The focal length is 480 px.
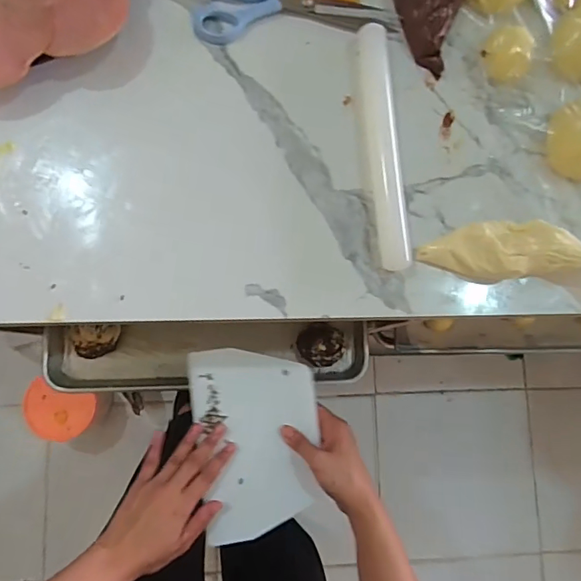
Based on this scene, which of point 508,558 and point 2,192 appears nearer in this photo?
point 2,192

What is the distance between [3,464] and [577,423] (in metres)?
1.529

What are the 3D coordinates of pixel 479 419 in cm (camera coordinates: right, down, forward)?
(50.6, 34.4, 129.2)

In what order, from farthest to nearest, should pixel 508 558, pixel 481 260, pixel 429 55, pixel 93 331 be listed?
pixel 508 558
pixel 93 331
pixel 429 55
pixel 481 260

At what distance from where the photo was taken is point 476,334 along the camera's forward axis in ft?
2.036

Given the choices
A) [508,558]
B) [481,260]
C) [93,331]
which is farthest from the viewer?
[508,558]

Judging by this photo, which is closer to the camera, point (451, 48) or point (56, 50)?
point (56, 50)

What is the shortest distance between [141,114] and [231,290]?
0.177 m

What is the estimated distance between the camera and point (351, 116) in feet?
1.469

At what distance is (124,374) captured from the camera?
621mm

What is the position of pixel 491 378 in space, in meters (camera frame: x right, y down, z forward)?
(0.535, 0.234, 1.285)

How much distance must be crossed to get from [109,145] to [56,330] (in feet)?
0.920

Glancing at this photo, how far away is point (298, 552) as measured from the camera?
77.2cm

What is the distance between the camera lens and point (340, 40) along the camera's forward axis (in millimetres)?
449

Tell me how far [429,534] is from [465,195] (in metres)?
1.142

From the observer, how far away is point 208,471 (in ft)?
1.597

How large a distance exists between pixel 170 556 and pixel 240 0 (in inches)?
20.68

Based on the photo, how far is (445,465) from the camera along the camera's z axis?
4.254 ft

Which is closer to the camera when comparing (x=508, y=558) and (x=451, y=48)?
(x=451, y=48)

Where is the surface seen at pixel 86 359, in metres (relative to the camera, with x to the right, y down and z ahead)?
(-0.260, 0.087, 0.613)

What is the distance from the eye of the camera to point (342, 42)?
0.449 metres

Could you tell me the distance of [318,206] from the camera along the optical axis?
43.6cm

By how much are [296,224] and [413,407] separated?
1.031 metres
